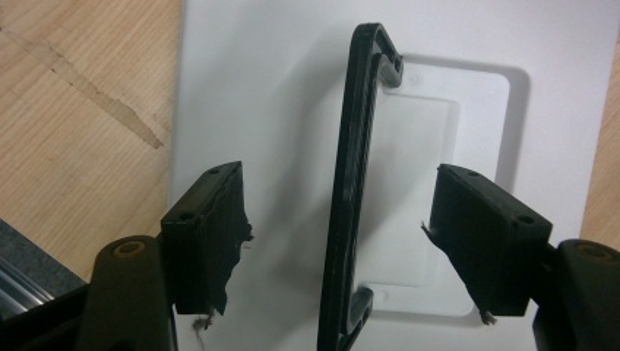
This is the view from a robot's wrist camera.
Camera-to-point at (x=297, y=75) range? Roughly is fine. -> 0.13 m
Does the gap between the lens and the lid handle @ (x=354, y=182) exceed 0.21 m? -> nope
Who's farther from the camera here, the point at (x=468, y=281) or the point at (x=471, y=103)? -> the point at (x=471, y=103)
